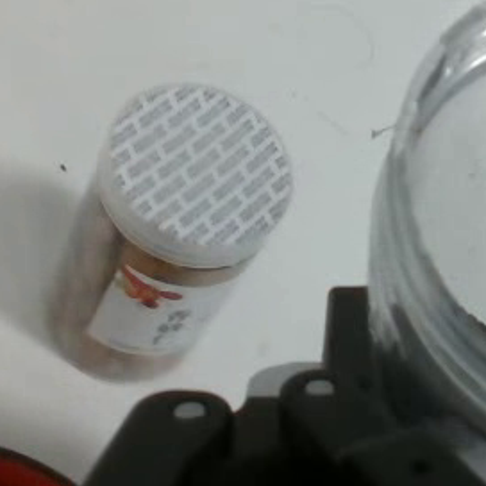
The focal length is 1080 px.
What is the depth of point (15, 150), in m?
0.469
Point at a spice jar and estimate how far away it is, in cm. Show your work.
Pixel: (193, 184)
Edges: (91, 185), (232, 283)
Apparent size = √((232 − 91)² + (283 − 185)²) = 172 px
Physical size ≈ 5.7 cm
Depth = focal length × physical size / apparent size = 1080 × 5.7 / 172 = 35.8 cm
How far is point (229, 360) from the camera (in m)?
0.460
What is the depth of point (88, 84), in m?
0.502
